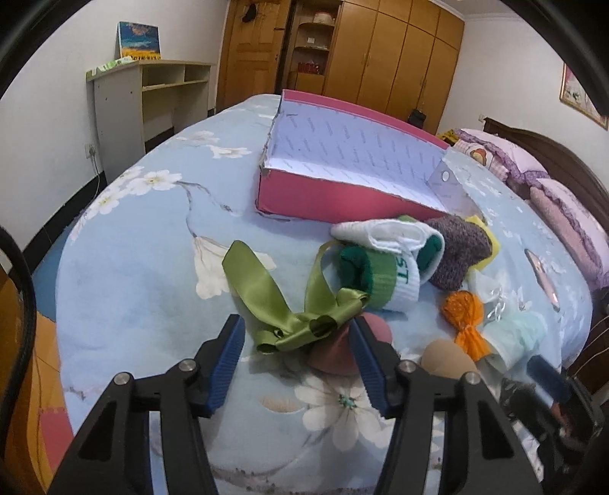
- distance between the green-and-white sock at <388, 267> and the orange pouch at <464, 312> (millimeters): 93
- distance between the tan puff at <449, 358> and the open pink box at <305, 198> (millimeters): 172
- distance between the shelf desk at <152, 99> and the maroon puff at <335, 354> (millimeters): 2000
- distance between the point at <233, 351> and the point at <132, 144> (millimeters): 1371
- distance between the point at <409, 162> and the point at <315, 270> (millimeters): 286
